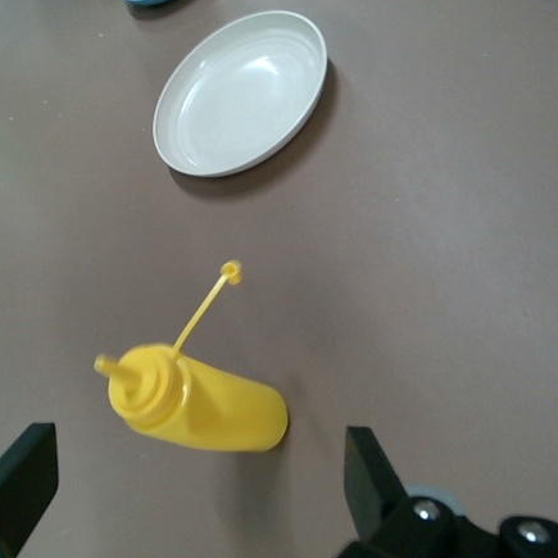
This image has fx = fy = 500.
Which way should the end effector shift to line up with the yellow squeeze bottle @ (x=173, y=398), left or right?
left
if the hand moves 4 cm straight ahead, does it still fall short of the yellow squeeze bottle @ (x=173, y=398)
yep
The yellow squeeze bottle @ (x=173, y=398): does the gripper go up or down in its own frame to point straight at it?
down
